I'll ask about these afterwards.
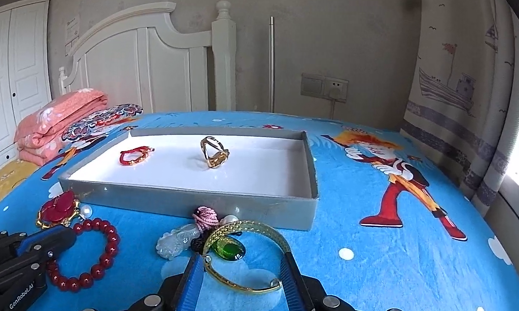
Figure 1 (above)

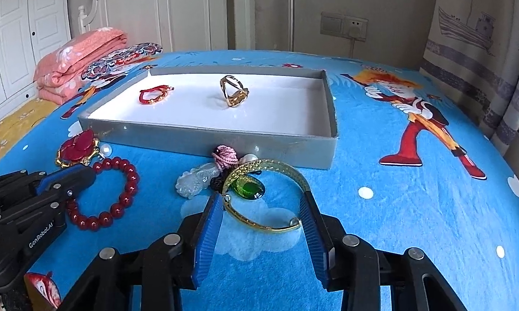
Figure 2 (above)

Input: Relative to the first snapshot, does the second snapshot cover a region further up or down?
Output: down
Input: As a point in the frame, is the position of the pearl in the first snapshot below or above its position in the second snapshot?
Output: below
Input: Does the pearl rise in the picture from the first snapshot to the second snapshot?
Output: yes
